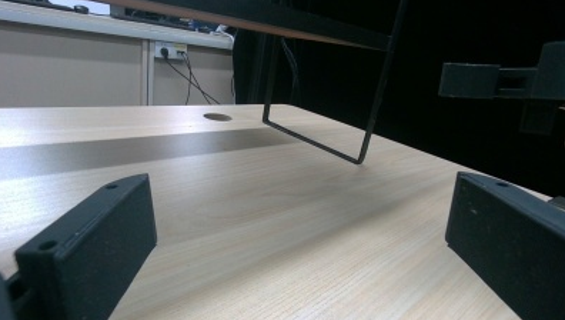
depth reading for pixel (64, 16): 134.6 cm
depth reading for pixel (534, 156): 96.2 cm
depth reading for pixel (447, 306): 22.4 cm
depth reading for pixel (407, 236): 30.9 cm
depth reading for pixel (47, 179): 30.5 cm
